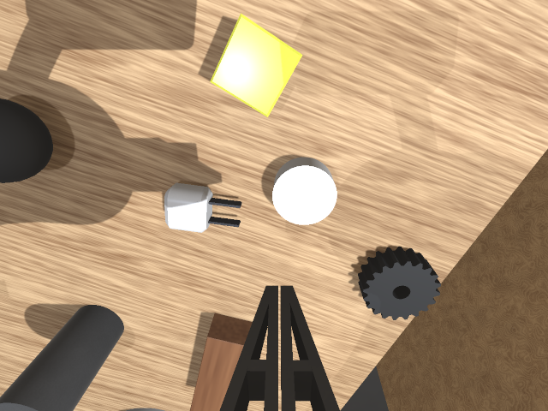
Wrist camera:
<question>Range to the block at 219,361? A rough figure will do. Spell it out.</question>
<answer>eight inches</answer>
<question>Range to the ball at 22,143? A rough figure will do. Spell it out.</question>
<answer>six inches</answer>
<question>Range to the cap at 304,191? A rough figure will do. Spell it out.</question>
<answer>six inches</answer>
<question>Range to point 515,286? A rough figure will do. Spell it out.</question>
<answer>twenty inches</answer>
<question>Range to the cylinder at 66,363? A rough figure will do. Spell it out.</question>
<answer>seven inches</answer>
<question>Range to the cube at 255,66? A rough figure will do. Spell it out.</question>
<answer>five inches</answer>
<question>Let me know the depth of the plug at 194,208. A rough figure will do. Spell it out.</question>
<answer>six inches</answer>
